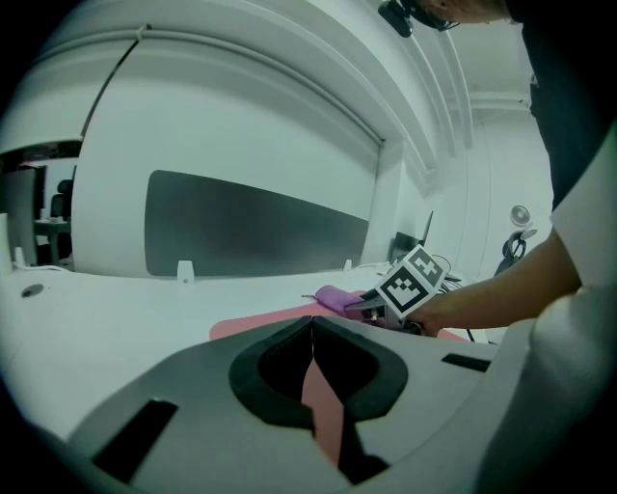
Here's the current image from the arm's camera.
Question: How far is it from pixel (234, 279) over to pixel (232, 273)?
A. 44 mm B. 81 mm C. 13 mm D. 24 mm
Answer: D.

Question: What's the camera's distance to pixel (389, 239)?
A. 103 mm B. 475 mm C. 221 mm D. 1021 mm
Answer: D.

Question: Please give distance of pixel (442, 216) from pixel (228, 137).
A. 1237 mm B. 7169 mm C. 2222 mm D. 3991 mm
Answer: C.

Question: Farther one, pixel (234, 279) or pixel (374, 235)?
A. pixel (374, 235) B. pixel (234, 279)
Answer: A.

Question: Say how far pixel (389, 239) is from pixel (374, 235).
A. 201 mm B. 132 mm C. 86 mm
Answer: B.

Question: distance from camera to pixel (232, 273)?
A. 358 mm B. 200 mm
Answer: A.

